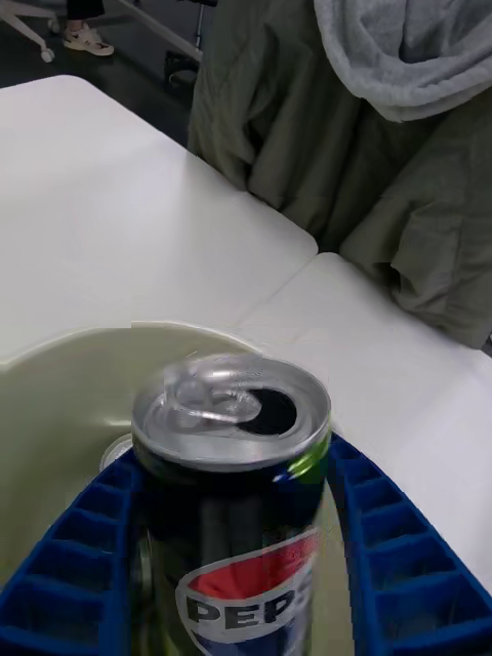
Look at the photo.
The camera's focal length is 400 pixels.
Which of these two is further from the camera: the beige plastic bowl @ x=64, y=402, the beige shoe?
beige shoe
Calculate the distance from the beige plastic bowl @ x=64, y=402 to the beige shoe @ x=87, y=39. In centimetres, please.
273.4
